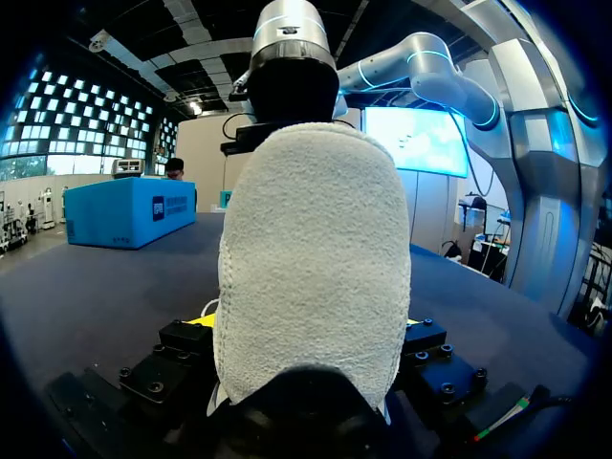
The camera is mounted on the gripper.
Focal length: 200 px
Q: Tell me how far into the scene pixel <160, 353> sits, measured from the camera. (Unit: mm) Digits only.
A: 50
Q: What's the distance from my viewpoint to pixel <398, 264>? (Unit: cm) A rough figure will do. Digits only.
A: 6
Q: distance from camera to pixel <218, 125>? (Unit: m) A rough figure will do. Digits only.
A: 2.14
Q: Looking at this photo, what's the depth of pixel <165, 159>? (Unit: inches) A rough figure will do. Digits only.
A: 174
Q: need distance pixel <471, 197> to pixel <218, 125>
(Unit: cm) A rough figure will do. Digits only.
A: 357
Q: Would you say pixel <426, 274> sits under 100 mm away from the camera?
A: no
